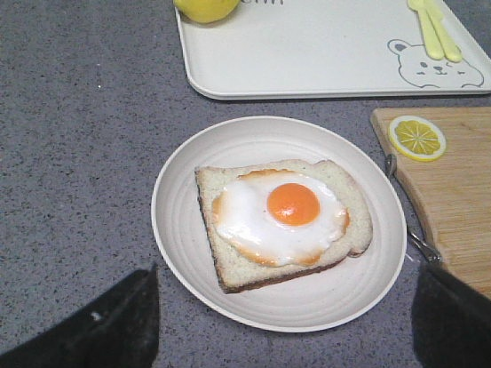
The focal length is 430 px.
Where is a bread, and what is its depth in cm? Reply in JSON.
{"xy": [240, 275], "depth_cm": 30.4}
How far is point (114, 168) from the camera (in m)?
0.360
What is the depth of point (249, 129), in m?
0.388
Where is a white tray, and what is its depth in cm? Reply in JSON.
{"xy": [275, 49], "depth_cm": 49.9}
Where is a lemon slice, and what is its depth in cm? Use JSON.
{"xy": [417, 138], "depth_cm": 42.9}
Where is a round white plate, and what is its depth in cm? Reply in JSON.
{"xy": [320, 301], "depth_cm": 31.7}
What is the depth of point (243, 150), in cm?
38.7
